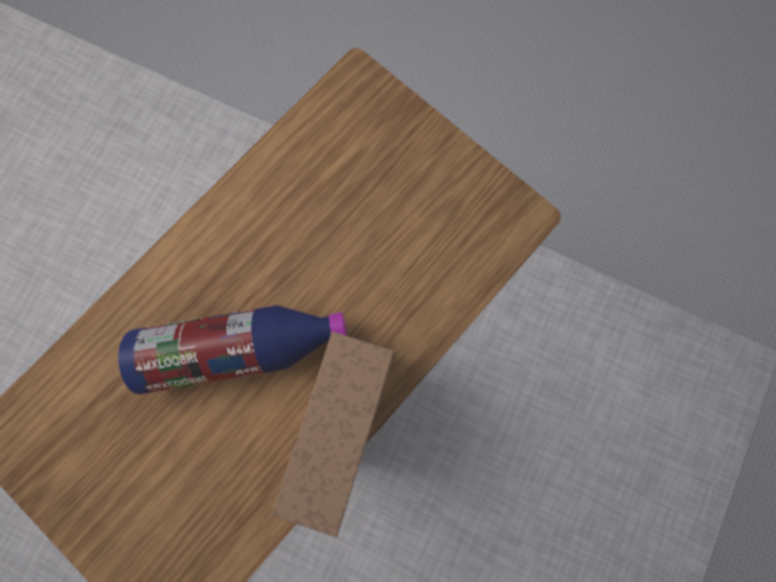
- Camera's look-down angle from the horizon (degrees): 81
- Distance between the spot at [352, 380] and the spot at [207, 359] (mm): 194
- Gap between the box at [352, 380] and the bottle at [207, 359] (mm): 5
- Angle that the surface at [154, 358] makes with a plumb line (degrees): 86
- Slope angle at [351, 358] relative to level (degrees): 0
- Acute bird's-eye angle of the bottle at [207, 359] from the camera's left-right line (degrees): 10
